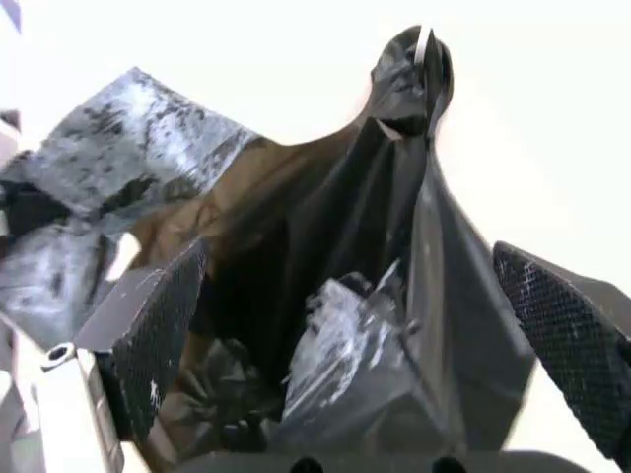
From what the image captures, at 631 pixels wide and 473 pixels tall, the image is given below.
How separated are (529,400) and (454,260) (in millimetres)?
115

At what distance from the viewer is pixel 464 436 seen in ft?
0.877

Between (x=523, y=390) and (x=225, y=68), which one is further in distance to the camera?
(x=225, y=68)

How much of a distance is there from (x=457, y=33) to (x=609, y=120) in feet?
0.412

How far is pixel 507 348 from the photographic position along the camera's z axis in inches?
10.14

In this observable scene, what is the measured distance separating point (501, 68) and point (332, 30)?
0.499 feet

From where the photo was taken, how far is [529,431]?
27.6cm

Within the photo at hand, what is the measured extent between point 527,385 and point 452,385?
0.061m

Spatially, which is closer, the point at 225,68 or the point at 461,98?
the point at 461,98

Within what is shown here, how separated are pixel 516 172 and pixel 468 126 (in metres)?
0.049

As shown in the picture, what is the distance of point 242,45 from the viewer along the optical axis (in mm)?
345

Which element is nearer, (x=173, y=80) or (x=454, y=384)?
(x=454, y=384)

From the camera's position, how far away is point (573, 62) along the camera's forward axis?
24.7 cm

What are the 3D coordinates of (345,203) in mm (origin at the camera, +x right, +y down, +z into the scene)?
(27, -21, 259)

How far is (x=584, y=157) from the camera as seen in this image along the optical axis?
251 mm

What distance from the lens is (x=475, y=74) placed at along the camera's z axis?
0.894 ft

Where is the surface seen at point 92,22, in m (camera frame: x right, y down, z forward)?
(-0.290, -0.214, 0.417)

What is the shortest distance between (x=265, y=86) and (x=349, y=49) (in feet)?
0.307

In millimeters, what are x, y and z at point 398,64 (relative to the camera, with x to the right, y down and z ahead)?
(69, -104, 254)

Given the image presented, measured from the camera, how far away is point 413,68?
0.249 meters

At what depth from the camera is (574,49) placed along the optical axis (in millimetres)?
245
